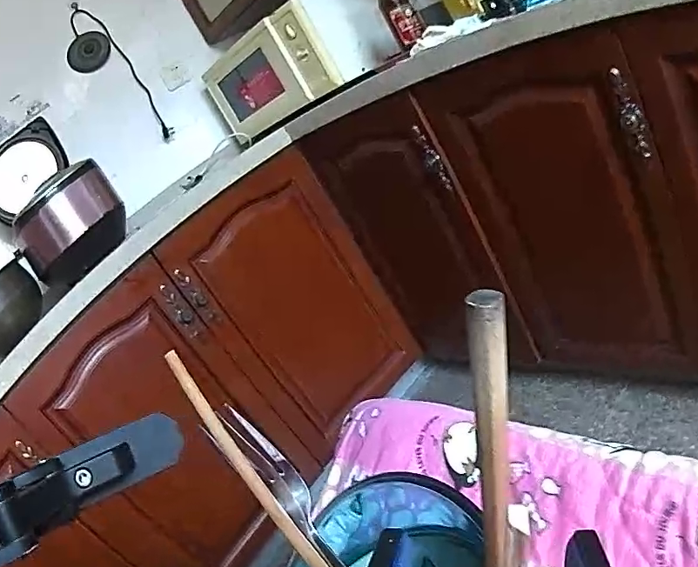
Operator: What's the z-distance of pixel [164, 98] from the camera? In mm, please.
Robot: About 1632 millimeters
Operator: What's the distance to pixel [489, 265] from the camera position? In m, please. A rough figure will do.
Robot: About 1.10 meters
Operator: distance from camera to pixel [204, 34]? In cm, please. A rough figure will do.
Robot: About 170 centimeters
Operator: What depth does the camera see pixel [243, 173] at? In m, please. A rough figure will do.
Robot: About 1.20 meters
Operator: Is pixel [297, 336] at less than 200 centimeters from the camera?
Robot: Yes
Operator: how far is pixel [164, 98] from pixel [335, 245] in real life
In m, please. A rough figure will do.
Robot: About 0.85 meters
